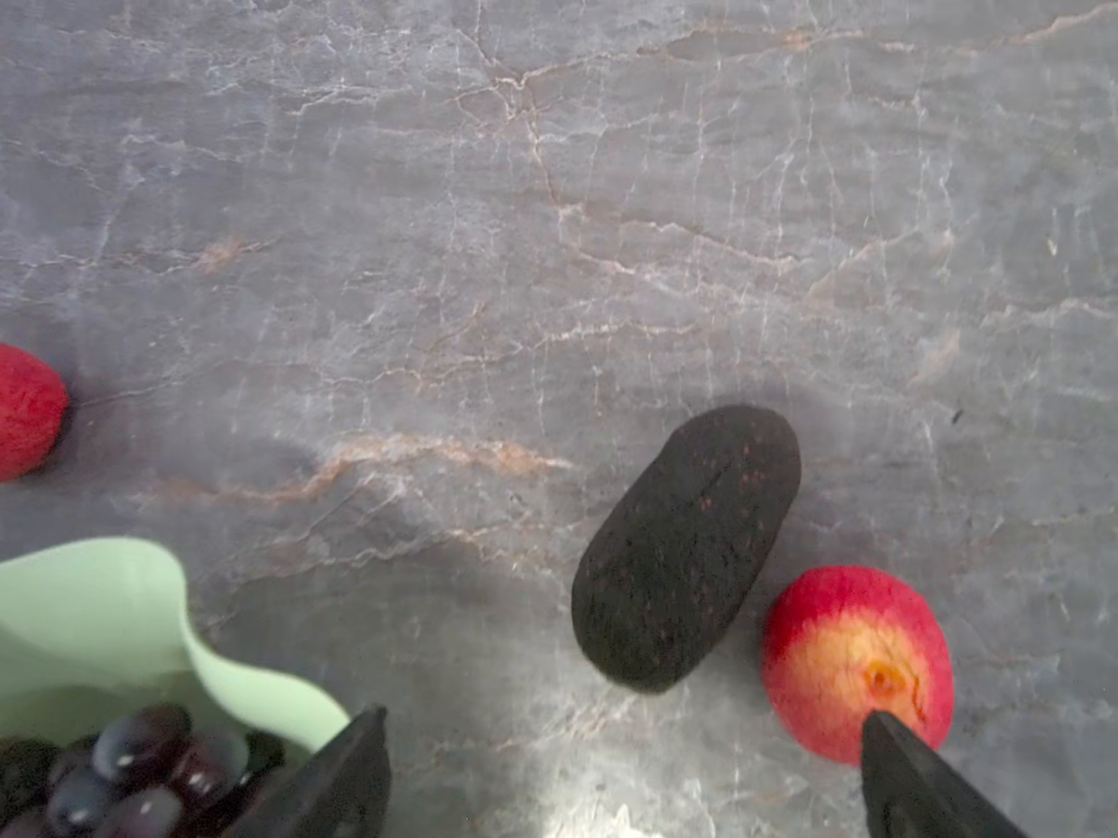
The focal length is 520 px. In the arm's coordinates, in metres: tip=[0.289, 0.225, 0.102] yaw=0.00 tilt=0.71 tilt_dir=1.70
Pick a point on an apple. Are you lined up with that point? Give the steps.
Apple: at (857, 661)
Spot straight below the gripper: (636, 685)
Error right in the image ~ 0.057 m
Error up in the image ~ 0.007 m
Image right, in the arm's axes = (cos(yaw), sin(yaw)) = (cos(0.00), sin(0.00)) = (1.000, 0.000)
Image up, in the arm's axes = (-sin(yaw), cos(yaw)) = (0.000, 1.000)
Move = error right * image right + error up * image up = 0.057 * (1.000, 0.000) + 0.007 * (0.000, 1.000) = (0.057, 0.007) m
Goal = tip + move = (0.289, 0.225) + (0.057, 0.007) = (0.346, 0.232) m
Length of the move = sqrt(0.057**2 + 0.007**2) = 0.057 m
Lined up (within 0.02 m)? 0.057 >= 0.02, so no
